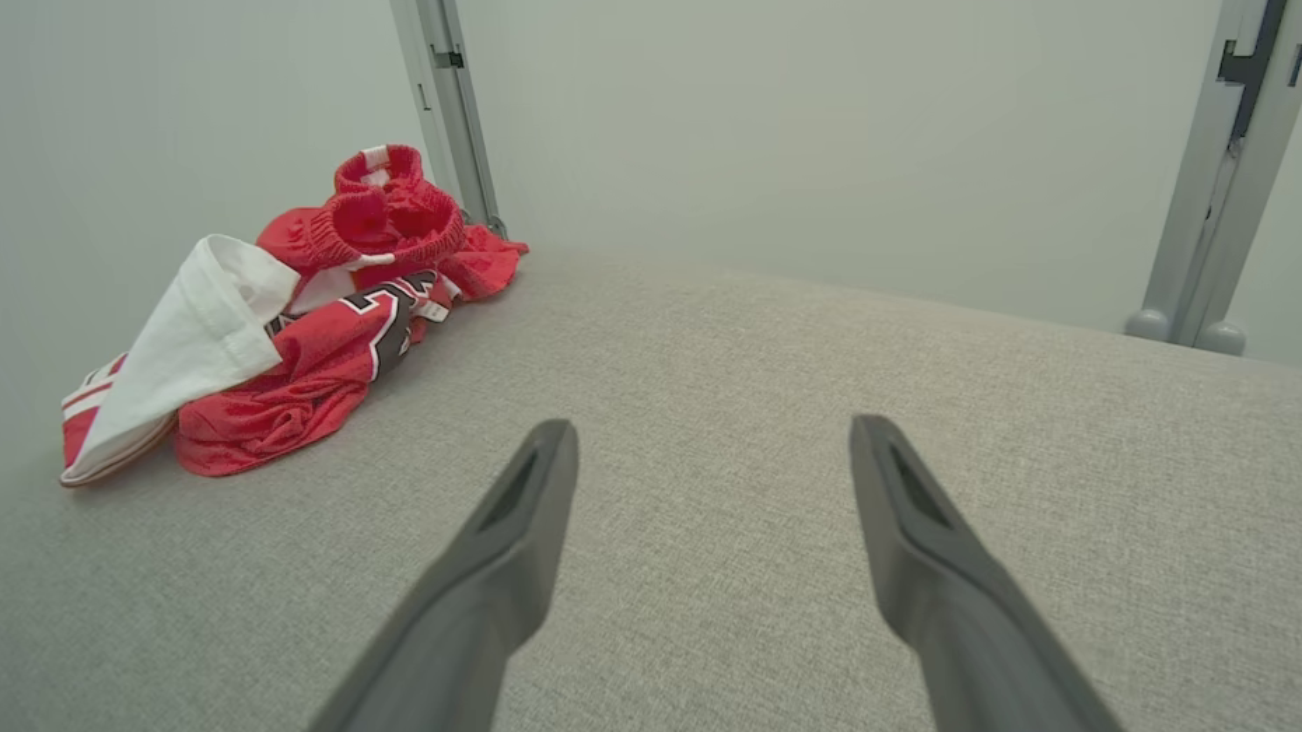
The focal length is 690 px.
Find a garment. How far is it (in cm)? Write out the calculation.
Pixel: (200, 352)
Edges: (84, 484), (273, 259)
Size in the image = sqrt((273 - 84)**2 + (484 - 259)**2) = 294 px
Actual size ~ 15.6 cm
Distance from the camera = focal length * actual size / size in the image = 690 * 15.6 / 294 = 36.6 cm
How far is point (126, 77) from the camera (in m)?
0.686
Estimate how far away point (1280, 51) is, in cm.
58.4
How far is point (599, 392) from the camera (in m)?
0.390
